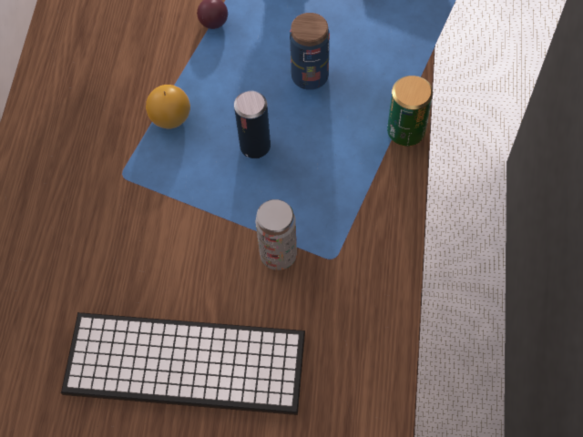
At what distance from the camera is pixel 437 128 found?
2.479 metres

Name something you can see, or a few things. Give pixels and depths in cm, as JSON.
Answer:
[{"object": "can", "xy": [409, 110], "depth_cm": 146.9}, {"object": "keyboard", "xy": [185, 363], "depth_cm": 138.8}]

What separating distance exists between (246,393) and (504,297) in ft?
3.513

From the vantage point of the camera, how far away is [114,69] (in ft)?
5.441

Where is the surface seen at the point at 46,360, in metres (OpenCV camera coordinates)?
(-0.377, 0.220, 1.413)

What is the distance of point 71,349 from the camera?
4.611 feet

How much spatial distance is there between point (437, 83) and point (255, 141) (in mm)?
1161

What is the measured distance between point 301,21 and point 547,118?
0.673 m

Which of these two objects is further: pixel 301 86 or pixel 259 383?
pixel 301 86

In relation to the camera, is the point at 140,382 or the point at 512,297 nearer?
the point at 140,382

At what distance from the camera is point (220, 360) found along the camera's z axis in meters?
1.391

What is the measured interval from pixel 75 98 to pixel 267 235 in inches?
19.75

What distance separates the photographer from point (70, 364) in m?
1.394

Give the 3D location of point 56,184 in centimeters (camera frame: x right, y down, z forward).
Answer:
(-40.0, -5.8, 155.3)

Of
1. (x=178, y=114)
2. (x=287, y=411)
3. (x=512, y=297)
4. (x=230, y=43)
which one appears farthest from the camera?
(x=512, y=297)

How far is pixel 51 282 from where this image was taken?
4.828ft

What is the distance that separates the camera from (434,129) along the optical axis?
2478 mm

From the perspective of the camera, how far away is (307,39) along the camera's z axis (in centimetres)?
150.4
